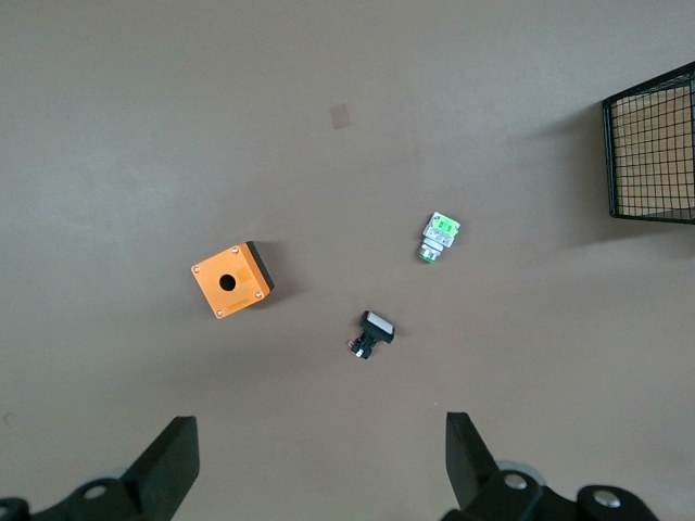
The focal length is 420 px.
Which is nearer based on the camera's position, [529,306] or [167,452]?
[167,452]

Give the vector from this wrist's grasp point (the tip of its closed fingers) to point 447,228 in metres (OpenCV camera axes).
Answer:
(0.138, -0.111, 0.392)

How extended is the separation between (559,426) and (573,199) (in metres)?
0.335

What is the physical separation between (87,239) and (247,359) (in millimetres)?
289

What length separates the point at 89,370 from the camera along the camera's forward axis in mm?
636

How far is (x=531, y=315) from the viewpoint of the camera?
1.964ft

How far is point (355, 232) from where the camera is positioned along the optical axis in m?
0.588

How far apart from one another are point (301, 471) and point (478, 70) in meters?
0.636

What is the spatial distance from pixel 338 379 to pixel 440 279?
210 millimetres

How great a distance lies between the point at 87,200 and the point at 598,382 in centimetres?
78.4

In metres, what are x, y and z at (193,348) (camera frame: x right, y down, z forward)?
(-0.234, 0.125, 0.625)

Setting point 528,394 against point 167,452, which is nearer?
point 167,452

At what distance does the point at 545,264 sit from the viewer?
58.6 centimetres

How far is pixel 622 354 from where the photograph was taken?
0.603 m

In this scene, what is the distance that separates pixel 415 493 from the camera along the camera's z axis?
25.68 inches

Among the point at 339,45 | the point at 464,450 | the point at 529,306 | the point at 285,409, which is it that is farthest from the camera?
the point at 285,409

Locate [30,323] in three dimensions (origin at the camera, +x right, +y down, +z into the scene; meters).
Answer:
(-0.481, 0.088, 0.627)

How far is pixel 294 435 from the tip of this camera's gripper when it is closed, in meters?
0.524

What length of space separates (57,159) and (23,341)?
28.1cm

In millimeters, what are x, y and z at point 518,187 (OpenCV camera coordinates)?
(228, -106, 570)

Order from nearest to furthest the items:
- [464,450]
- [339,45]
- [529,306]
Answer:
[464,450] → [339,45] → [529,306]

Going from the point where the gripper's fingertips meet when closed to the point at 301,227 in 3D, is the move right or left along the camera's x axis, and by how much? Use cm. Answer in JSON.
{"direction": "left", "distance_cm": 5.9}

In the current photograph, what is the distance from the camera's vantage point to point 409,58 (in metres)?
0.548

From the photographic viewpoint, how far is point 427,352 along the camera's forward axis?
61.3cm

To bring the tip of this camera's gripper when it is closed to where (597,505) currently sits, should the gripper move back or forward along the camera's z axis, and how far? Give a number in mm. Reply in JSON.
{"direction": "back", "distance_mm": 71}

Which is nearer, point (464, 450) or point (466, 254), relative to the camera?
point (464, 450)

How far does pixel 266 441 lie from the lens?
2.119 ft
